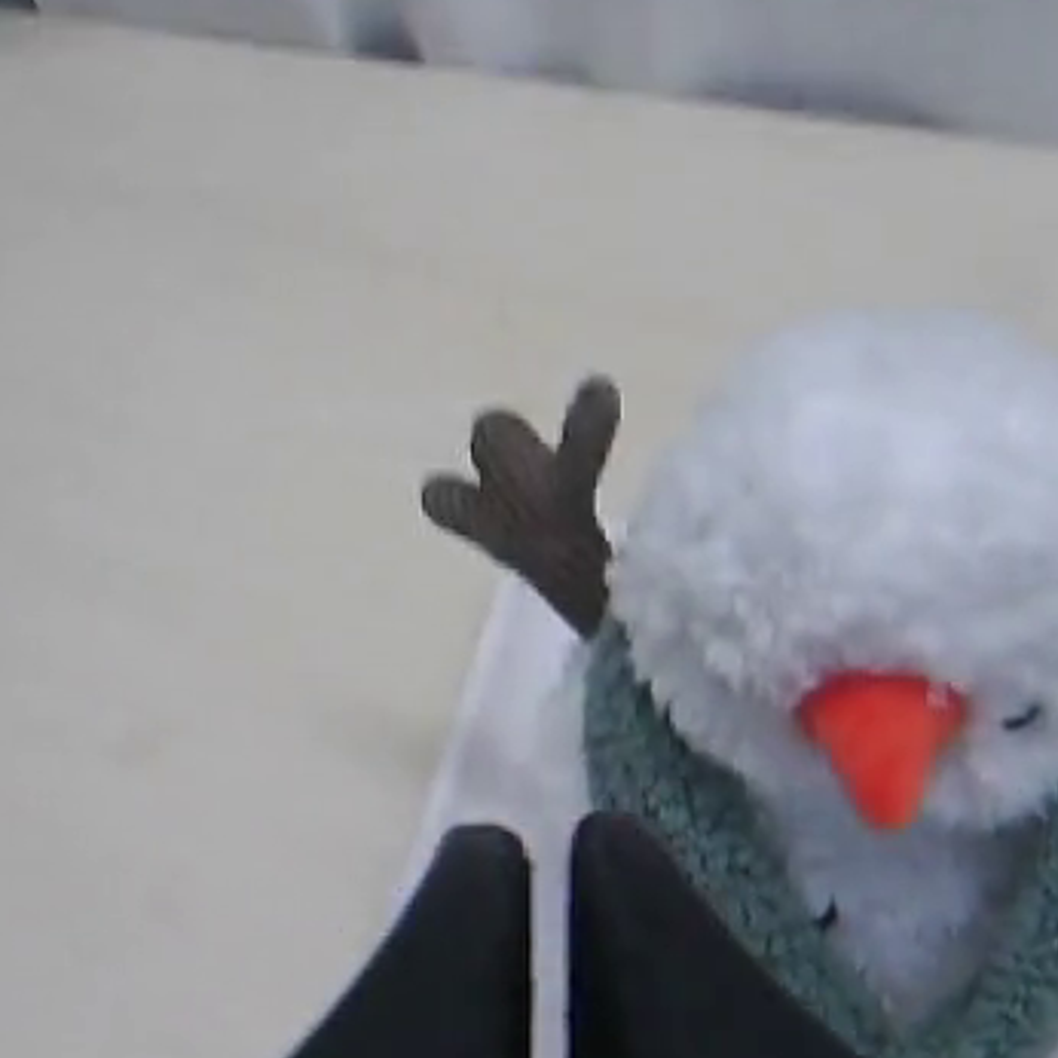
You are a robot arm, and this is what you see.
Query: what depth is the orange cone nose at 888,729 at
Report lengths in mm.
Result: 275 millimetres
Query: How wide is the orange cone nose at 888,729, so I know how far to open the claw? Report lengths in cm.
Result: 2.6 centimetres
